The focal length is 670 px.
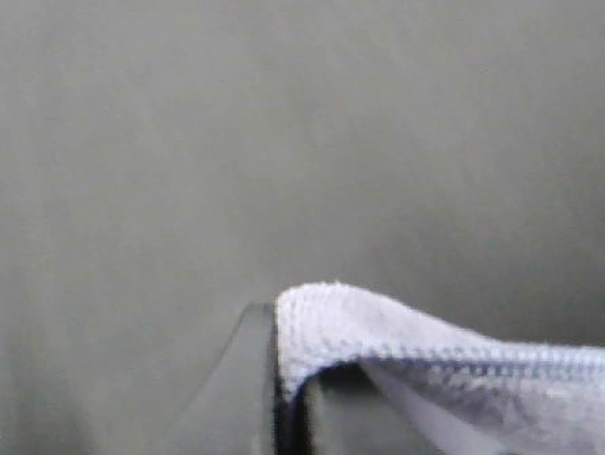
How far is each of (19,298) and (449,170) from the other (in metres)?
0.373

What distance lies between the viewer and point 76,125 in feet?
2.135

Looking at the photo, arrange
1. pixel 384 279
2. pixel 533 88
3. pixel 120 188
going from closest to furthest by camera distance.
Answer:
pixel 384 279 → pixel 533 88 → pixel 120 188

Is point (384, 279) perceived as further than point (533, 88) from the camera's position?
No

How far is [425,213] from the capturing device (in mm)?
523

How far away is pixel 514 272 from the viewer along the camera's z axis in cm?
48.7

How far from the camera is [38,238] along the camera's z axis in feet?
1.948

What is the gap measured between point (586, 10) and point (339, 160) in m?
0.253

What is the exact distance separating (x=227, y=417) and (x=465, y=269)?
433mm

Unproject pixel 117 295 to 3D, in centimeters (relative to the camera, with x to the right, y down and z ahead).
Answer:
(-15.1, 5.5, 54.8)

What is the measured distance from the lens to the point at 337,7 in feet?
2.132

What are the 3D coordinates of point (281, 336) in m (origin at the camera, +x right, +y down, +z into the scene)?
(-0.003, 0.016, 0.104)

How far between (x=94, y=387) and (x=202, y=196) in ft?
0.574

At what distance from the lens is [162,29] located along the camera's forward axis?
69.1cm

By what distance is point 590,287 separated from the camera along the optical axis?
0.470 metres

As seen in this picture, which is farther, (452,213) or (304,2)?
(304,2)

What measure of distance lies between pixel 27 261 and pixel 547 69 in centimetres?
47.3

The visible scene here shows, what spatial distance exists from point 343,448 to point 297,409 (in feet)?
0.074

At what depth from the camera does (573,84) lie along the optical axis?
0.549m

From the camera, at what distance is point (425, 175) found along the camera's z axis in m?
0.539

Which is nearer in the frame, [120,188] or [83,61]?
[120,188]

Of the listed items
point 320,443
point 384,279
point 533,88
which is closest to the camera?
point 320,443

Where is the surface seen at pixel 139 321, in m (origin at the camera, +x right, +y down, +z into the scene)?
(-0.129, 0.073, 0.532)
